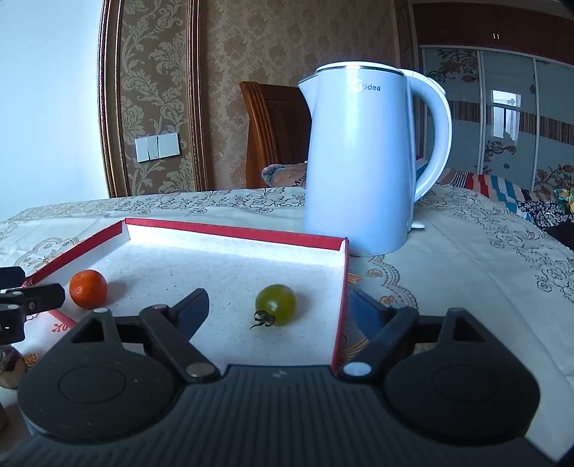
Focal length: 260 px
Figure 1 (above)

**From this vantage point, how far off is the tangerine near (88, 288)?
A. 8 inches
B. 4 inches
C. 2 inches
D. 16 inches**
A.

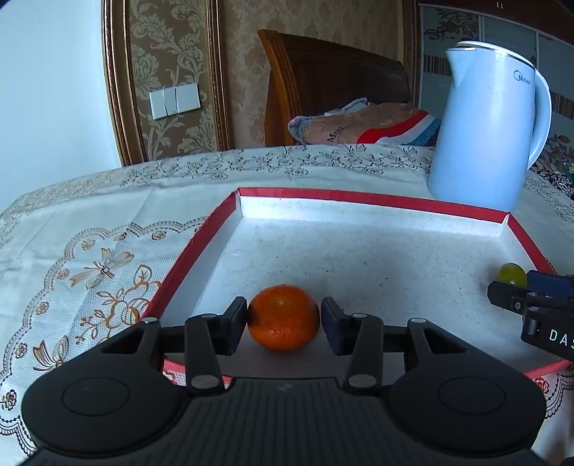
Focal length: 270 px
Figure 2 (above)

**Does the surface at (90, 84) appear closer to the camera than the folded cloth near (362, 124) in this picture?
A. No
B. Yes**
B.

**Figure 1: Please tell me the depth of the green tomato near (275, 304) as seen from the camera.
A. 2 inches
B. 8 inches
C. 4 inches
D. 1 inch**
B.

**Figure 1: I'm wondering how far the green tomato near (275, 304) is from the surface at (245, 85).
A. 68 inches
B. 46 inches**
B.

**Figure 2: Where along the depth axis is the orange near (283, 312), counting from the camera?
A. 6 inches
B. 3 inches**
A.

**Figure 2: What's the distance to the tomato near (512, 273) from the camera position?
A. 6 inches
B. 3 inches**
A.

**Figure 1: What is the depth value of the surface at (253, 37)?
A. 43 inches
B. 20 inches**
A.

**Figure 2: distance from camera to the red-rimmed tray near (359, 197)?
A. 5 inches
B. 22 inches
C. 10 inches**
C.

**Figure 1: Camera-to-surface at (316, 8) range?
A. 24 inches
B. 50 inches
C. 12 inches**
B.

